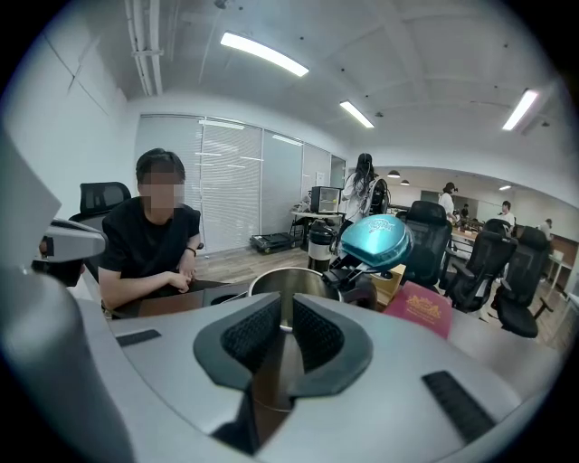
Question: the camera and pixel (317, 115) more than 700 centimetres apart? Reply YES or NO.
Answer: NO.

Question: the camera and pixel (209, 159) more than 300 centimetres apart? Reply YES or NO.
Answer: NO.

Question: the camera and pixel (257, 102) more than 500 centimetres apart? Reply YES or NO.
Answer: NO.

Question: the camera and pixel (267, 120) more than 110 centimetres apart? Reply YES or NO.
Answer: YES.

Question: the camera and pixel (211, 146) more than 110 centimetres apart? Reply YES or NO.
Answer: YES.

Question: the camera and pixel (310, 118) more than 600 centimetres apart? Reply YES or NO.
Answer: NO.

